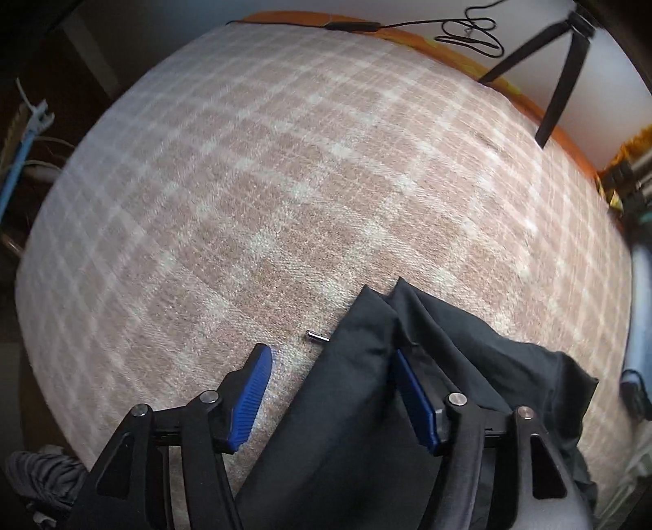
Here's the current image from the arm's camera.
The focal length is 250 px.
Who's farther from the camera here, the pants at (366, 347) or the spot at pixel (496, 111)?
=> The spot at pixel (496, 111)
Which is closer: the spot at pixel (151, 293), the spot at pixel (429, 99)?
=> The spot at pixel (151, 293)
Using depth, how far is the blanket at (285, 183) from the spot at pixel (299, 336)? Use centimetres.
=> 8.8 cm
